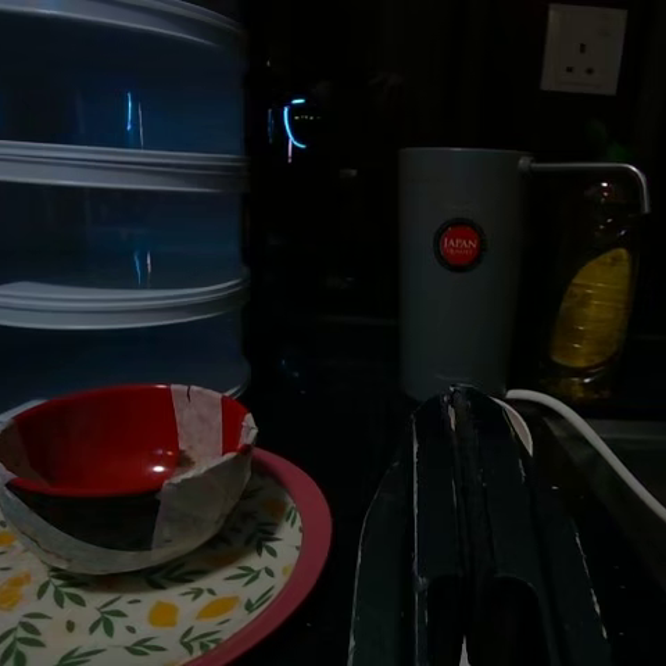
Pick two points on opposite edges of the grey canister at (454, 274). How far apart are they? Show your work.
Real size ~ 10.9 cm
Opposite edges: (400, 274), (518, 274)
Apparent size = 518 - 400 = 118 px
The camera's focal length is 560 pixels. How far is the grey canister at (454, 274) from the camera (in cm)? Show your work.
Depth = focal length * real size / apparent size = 560 * 10.9 / 118 = 51.7 cm
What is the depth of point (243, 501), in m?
0.348
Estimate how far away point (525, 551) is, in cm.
6.8
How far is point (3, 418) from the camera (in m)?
0.416
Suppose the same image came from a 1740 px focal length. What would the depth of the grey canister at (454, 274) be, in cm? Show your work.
Depth = focal length * real size / apparent size = 1740 * 10.9 / 118 = 160.7 cm
